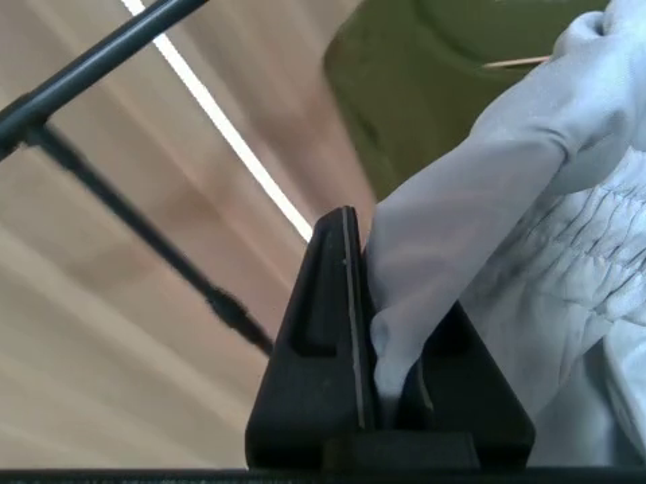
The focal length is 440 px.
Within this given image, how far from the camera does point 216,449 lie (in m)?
1.220

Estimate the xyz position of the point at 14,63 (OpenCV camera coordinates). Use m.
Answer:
(-0.405, -0.234, 0.570)

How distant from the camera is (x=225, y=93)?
0.674 meters

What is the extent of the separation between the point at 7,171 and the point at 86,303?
0.285 m

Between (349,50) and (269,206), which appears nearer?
(349,50)

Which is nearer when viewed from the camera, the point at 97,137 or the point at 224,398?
the point at 97,137

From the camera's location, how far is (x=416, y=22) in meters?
0.491

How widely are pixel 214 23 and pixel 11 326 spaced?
2.163ft

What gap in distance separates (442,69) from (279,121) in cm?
30.2

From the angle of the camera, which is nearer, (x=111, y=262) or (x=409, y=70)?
(x=409, y=70)

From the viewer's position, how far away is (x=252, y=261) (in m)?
0.870

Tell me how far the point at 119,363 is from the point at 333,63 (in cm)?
75.8

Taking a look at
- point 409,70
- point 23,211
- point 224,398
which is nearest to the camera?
point 409,70

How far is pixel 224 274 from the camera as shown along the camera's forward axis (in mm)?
869

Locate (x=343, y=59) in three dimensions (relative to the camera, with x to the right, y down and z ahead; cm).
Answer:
(2.9, -25.3, 60.0)

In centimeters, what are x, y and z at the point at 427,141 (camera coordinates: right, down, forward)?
(14.5, -14.0, 60.3)

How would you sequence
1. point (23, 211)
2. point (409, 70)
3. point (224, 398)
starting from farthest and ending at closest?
point (224, 398), point (23, 211), point (409, 70)

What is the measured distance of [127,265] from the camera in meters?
0.809

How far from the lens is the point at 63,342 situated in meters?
0.863

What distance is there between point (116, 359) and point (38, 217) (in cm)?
36.5

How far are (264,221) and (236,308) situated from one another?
307 mm

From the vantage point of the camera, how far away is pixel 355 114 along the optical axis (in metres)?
0.653

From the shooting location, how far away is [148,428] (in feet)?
3.553
